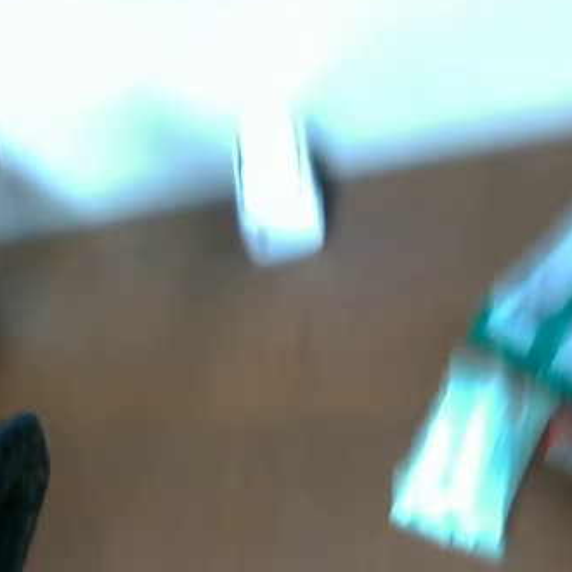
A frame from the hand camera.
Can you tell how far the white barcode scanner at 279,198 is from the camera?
about 638mm
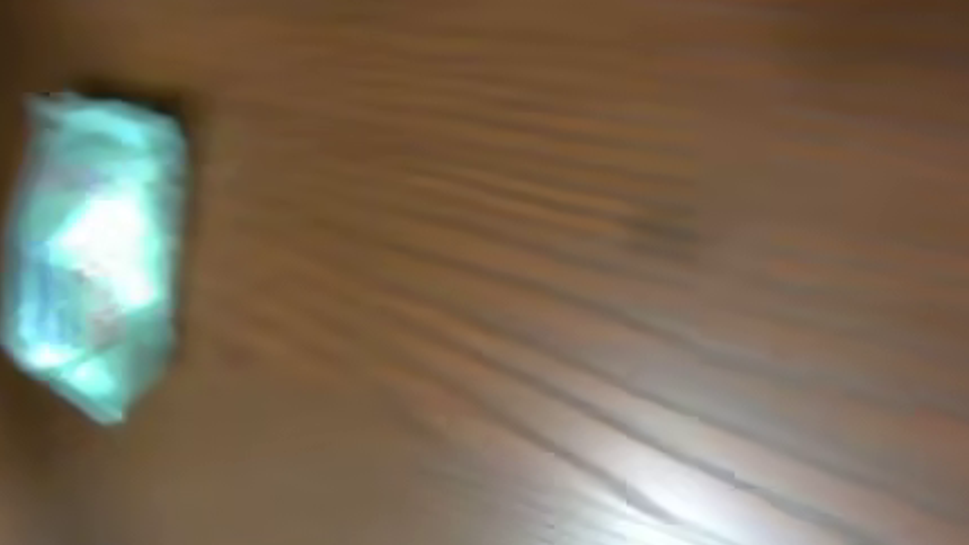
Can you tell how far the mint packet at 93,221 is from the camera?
about 294mm
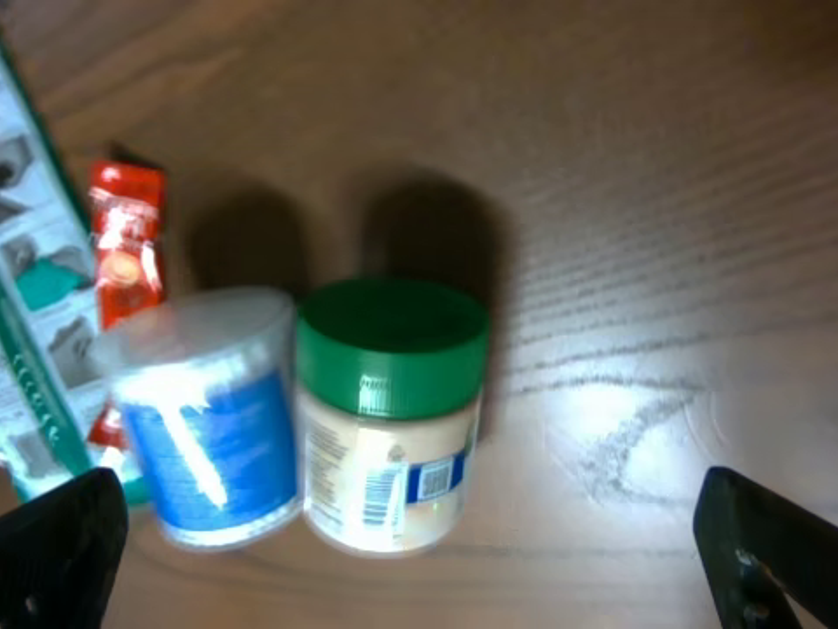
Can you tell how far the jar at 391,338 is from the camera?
about 177mm
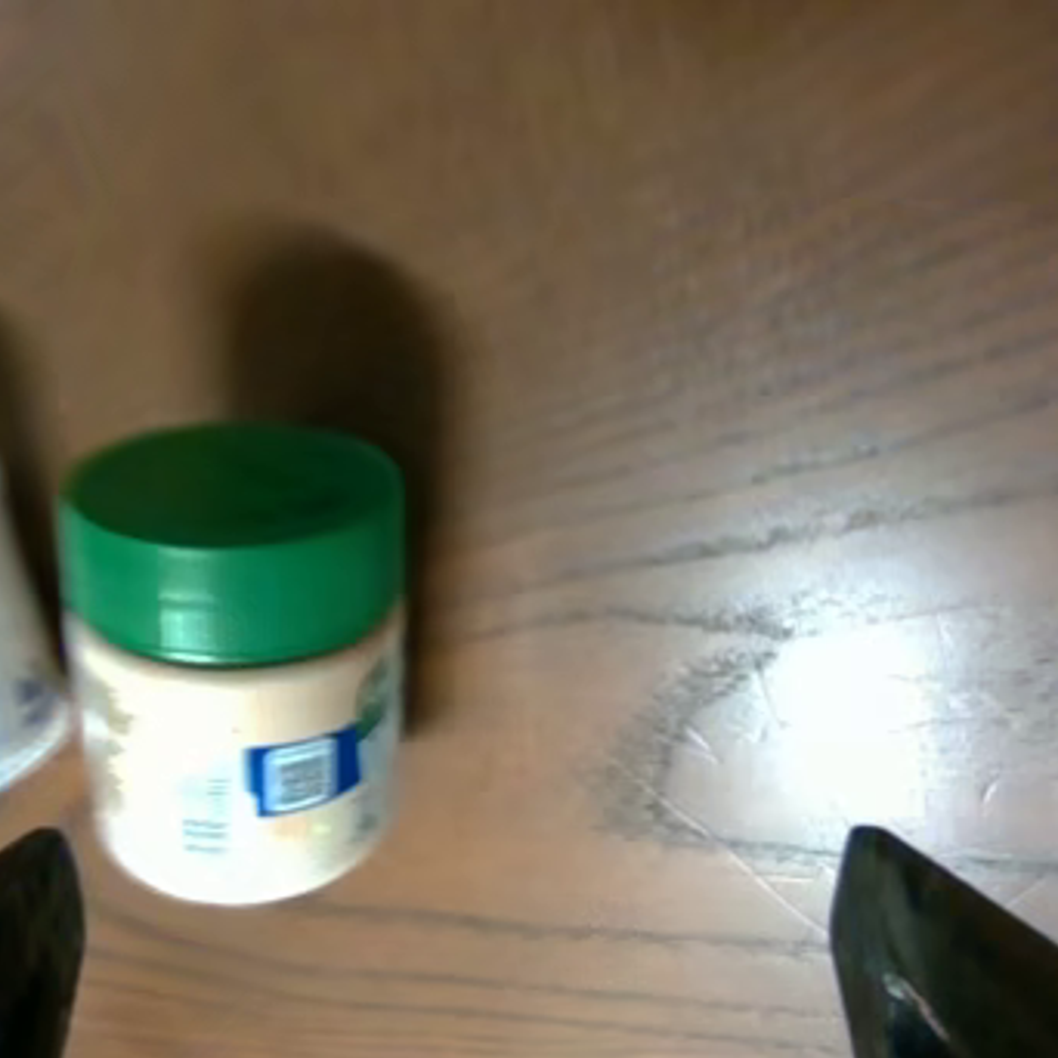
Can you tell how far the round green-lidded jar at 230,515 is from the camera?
about 180mm
